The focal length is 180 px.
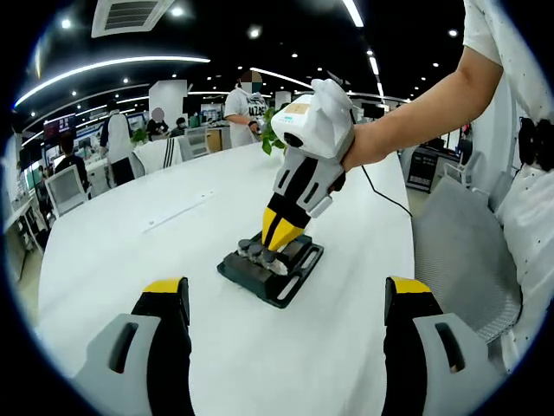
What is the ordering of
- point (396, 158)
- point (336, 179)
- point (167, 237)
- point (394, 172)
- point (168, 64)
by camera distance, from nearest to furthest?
point (336, 179)
point (167, 237)
point (394, 172)
point (396, 158)
point (168, 64)

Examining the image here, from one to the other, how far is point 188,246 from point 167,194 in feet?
1.163

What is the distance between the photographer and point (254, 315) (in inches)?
8.47

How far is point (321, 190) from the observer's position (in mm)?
202

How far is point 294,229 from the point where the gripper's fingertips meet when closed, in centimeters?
10.0

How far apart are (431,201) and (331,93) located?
1.364ft

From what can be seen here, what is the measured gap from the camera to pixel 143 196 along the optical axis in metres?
0.568

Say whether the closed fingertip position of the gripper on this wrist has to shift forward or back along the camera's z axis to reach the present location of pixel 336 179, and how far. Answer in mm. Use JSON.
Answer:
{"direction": "forward", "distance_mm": 85}

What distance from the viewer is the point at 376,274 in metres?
0.276

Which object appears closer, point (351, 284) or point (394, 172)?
point (351, 284)

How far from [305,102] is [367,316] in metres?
0.282

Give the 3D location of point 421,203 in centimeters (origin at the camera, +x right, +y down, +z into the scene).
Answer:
(191.3, 2.5, 204.8)

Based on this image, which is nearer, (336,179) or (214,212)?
(336,179)

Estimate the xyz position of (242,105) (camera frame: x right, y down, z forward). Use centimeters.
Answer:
(-39.3, -90.7, 153.4)

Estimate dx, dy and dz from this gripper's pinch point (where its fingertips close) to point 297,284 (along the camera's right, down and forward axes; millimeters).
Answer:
(16, 70, 146)

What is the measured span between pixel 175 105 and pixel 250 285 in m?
5.776

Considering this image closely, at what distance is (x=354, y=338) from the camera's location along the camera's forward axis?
17.6 cm

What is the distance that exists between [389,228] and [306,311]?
304 millimetres

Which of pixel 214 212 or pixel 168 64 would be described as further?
pixel 168 64

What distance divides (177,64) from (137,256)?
515.7 centimetres

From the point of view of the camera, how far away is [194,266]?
0.292 m

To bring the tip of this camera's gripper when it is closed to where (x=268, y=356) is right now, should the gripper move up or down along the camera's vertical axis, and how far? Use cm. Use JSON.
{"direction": "down", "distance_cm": 12.7}

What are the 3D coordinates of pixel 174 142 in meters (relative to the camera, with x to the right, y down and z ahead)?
(-0.724, -0.387, 1.007)

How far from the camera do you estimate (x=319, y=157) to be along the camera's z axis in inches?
7.96

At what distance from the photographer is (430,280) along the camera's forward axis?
0.758 feet

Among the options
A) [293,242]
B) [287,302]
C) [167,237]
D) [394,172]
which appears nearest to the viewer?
[287,302]

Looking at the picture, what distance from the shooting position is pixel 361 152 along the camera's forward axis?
0.199 m
